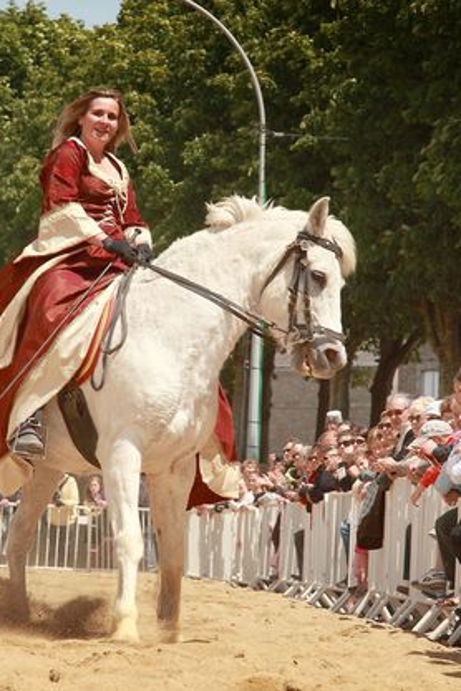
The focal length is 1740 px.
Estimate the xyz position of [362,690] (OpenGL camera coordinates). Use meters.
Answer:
(0.58, -1.51, -7.63)

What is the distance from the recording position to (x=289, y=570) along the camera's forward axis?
2015cm

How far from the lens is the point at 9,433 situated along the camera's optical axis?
10.6 meters

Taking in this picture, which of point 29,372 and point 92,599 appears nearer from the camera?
point 29,372

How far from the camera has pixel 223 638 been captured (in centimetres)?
1048

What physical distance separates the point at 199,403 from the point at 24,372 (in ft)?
3.78

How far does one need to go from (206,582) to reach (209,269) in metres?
13.6

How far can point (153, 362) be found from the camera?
998 cm

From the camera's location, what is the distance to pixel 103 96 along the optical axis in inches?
441

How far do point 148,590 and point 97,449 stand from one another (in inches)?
269

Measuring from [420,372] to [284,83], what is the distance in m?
35.1

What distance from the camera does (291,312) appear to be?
33.3ft

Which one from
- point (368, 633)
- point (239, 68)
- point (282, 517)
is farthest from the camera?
point (239, 68)

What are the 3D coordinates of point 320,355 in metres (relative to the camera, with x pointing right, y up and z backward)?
(0.52, -0.06, -10.07)

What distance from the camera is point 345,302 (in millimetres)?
32861

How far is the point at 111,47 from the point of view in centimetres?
4194

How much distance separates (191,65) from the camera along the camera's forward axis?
122 feet

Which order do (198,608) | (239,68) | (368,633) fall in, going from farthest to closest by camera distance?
(239,68)
(198,608)
(368,633)

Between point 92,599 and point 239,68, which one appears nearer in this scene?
point 92,599

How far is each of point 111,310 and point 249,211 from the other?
1143 millimetres

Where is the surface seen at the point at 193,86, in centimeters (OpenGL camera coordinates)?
(-81, 558, -3756)

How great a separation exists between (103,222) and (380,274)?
2104 centimetres

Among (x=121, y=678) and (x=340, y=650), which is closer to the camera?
(x=121, y=678)
